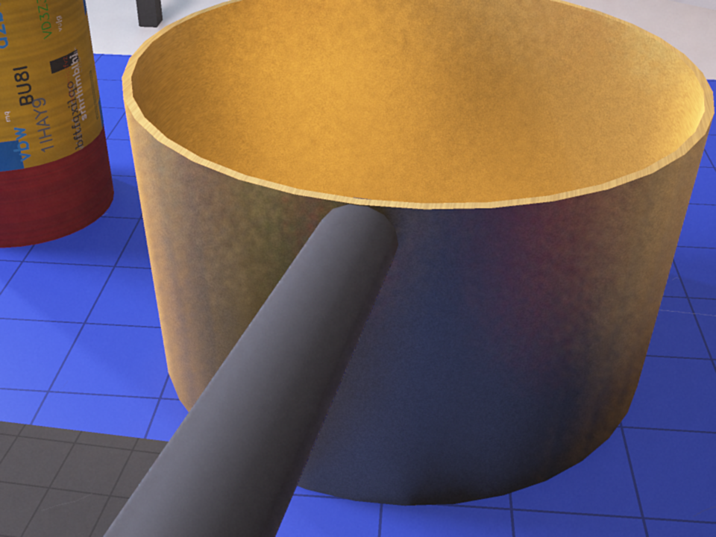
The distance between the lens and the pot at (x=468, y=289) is 254 millimeters.
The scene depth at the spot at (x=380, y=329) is 262 millimeters.
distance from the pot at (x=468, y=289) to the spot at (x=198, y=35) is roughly 176 millimeters
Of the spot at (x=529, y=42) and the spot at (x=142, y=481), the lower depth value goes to the spot at (x=142, y=481).
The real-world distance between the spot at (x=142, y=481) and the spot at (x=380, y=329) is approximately 133 millimeters.
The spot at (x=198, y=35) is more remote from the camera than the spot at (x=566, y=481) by 51 millimeters.
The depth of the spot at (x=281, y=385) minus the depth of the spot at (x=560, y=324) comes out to -115 millimeters.
